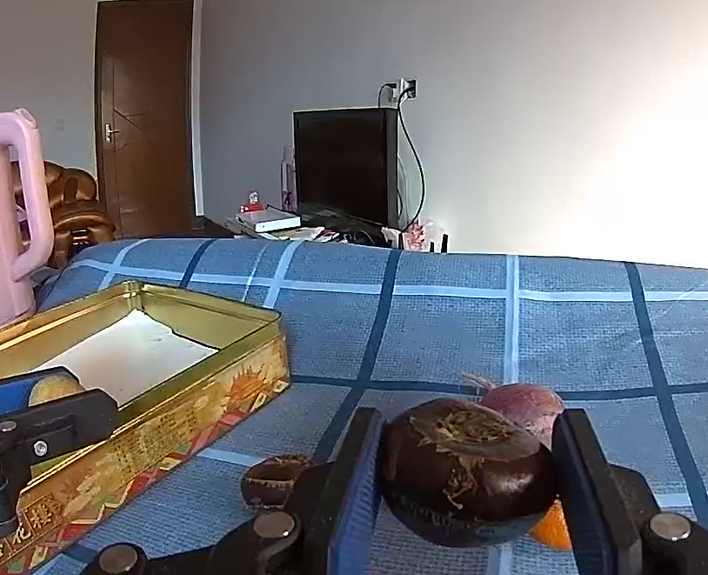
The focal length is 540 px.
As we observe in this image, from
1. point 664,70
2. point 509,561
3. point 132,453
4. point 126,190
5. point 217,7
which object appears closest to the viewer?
point 509,561

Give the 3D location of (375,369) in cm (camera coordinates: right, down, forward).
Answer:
(1.5, 5.9, 38.7)

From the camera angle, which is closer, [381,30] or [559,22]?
[559,22]

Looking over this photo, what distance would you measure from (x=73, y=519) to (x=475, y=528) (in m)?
0.221

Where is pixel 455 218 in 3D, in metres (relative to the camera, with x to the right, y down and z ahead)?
(0.348, -0.239, 1.819)

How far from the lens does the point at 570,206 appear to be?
1397mm

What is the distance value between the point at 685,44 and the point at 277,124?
234.6 cm

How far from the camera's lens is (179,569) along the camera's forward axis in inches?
3.03

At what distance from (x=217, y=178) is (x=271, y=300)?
3.889 m

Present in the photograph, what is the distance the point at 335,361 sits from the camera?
1.324ft

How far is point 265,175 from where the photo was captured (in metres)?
3.241

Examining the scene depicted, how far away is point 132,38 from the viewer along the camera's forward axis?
12.838ft

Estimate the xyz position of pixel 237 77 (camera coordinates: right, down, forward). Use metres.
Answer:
(-0.867, -1.436, 3.483)

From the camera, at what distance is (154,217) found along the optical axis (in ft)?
14.519

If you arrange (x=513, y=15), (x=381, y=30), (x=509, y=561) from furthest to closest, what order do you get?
(x=381, y=30), (x=513, y=15), (x=509, y=561)

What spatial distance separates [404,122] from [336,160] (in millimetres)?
340

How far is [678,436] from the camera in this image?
266mm

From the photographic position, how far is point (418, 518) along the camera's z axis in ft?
0.338

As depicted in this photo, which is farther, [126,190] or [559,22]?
[126,190]

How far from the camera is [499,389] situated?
26.9 centimetres

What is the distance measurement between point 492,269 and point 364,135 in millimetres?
1600

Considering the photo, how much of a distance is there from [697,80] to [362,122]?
122.8cm
